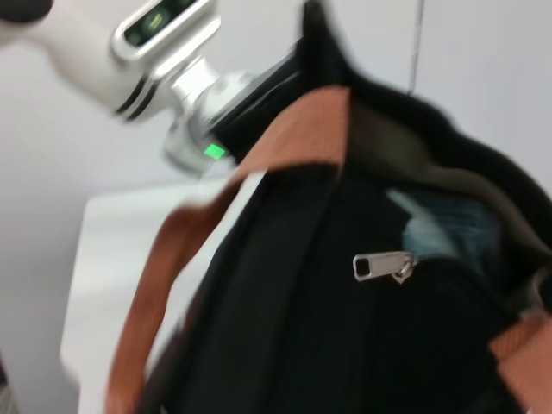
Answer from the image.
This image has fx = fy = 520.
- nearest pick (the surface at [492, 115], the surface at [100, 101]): The surface at [100, 101]
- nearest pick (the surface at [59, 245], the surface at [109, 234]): The surface at [109, 234]
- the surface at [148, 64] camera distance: 35.9 cm
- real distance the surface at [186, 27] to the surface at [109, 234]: 46.8 cm
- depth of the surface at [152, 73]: 37.0 cm
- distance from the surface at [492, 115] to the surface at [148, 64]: 54.0 cm
